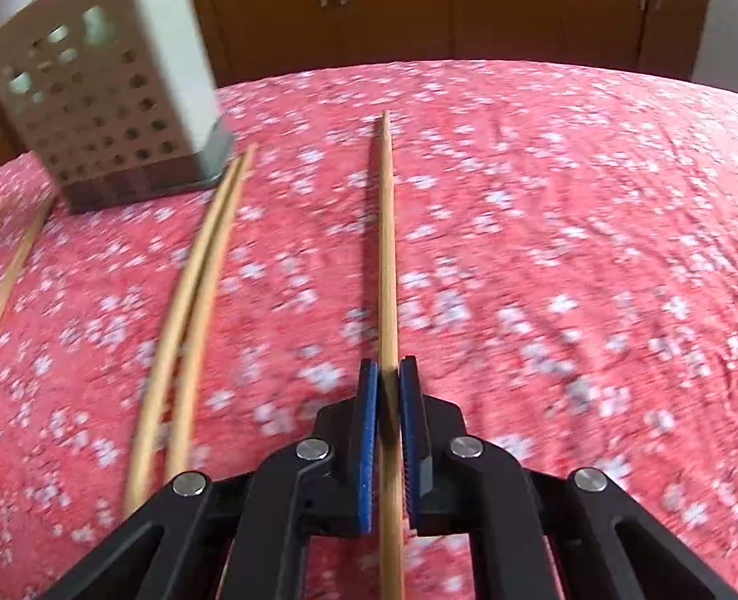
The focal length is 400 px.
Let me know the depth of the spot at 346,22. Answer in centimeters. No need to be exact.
102

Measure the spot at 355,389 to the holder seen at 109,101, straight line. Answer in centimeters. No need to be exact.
18

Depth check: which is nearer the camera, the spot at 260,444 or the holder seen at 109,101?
spot at 260,444

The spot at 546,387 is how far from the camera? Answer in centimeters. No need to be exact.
12

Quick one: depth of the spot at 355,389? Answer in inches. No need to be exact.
5

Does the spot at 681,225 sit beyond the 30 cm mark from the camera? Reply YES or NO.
NO.

